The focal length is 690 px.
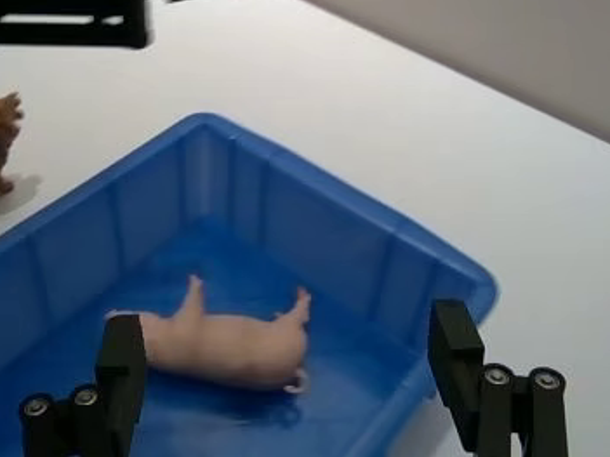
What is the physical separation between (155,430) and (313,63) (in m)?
0.32

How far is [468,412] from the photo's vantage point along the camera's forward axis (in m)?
0.15

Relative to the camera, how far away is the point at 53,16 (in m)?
0.15

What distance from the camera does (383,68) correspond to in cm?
54.3

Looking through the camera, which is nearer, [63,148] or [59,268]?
[59,268]

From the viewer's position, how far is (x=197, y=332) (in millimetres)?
321

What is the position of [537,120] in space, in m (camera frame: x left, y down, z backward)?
(-0.173, -0.081, -0.514)

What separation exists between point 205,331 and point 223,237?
0.285 feet

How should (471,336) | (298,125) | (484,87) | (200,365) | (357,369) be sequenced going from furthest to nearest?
(484,87), (298,125), (357,369), (200,365), (471,336)

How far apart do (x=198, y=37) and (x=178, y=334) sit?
1.009 ft

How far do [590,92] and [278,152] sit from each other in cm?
27.9

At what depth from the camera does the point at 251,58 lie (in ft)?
1.75

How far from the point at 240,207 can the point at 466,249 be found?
0.14 metres

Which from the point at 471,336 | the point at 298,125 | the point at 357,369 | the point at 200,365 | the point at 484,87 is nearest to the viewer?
the point at 471,336

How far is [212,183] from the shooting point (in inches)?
15.13

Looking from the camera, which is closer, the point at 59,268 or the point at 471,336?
the point at 471,336

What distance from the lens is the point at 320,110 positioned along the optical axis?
498 mm

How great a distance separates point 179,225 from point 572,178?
0.27 metres

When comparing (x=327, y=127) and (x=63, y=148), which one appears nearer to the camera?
(x=63, y=148)

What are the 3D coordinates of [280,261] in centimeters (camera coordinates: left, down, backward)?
(1.4, 1.8, -38.7)

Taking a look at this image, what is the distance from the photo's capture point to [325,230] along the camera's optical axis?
0.35 meters

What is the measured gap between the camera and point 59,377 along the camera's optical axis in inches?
12.93

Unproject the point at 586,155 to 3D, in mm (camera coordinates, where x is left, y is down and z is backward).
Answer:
(-198, -52, -489)
